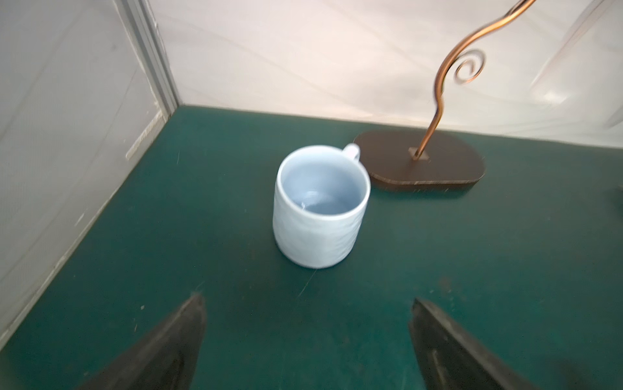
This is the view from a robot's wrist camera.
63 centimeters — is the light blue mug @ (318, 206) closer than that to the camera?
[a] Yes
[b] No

[a]

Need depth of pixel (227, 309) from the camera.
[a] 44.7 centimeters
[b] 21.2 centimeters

[b]

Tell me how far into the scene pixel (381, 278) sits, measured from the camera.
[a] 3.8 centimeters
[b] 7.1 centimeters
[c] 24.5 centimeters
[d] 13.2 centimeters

[c]

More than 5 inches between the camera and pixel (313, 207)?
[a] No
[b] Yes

[b]

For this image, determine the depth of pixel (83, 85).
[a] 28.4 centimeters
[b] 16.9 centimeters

[a]

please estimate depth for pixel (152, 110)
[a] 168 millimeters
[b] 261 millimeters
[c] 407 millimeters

[c]

